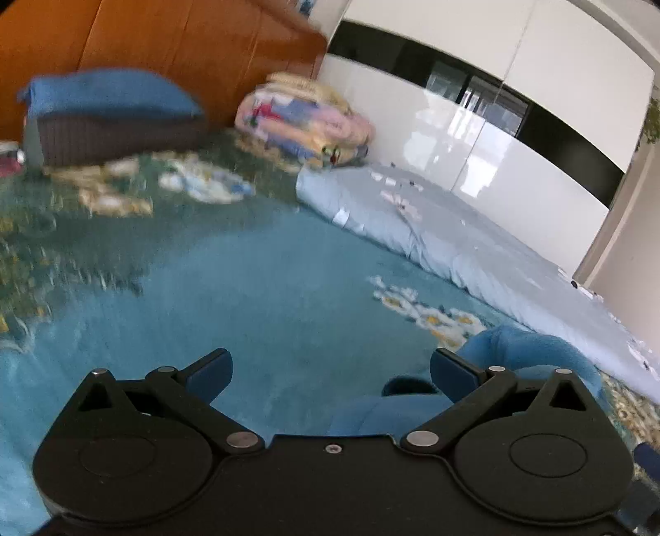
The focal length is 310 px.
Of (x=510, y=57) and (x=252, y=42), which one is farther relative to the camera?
(x=510, y=57)

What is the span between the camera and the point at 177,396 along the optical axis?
0.07 meters

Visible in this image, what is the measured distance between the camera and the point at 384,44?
1463mm

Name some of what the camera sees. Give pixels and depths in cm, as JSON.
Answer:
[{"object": "teal floral bedspread", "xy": [256, 289], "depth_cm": 31.5}, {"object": "orange headboard", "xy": [186, 45], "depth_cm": 59.3}, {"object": "light blue folded quilt", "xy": [433, 231], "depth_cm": 60.0}, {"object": "colourful folded blanket", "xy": [305, 120], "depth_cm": 93.8}, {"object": "brown cushion", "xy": [110, 139], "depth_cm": 39.9}]

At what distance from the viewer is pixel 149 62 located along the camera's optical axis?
0.52 metres

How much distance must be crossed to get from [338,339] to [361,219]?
0.31 meters

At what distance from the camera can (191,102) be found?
55.2 cm

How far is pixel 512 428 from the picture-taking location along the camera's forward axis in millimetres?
55

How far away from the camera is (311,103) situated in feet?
3.04

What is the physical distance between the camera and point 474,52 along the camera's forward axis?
4.324 feet

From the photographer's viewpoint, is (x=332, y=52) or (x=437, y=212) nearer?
(x=437, y=212)

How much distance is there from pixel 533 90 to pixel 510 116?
0.812 ft

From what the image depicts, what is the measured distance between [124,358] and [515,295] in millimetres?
613

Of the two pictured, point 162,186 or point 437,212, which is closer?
point 162,186

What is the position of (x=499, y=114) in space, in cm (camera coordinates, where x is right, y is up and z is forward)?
(96.1, 93.7, 143.3)

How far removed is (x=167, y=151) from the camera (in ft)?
1.82

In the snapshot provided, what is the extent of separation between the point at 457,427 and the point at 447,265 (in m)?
0.51

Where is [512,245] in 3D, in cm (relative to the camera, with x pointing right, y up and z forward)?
(67.5, 11.4, 102.7)
